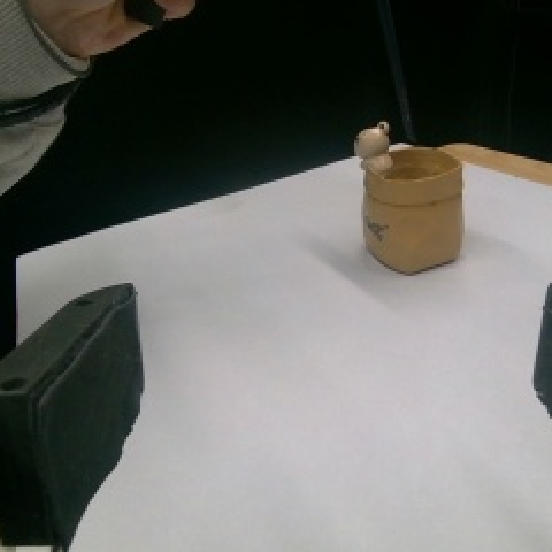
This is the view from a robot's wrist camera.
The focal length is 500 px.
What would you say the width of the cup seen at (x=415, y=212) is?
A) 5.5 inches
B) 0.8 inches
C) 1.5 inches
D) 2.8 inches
D
